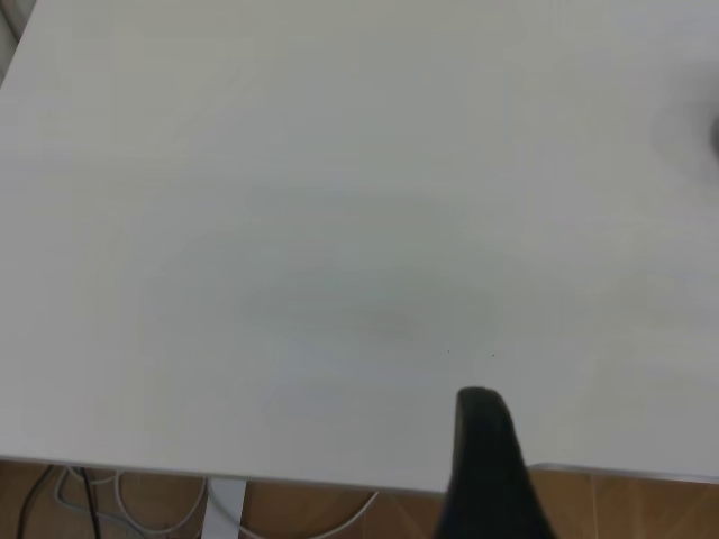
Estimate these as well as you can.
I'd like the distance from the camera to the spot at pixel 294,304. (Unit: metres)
approx. 0.508 metres
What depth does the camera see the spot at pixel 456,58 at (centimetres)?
approx. 61.5 centimetres
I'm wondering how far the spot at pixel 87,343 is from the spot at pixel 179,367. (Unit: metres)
approx. 0.068 metres
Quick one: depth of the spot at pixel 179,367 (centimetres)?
approx. 48.4 centimetres
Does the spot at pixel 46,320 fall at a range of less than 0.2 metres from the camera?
no
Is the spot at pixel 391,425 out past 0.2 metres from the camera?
yes
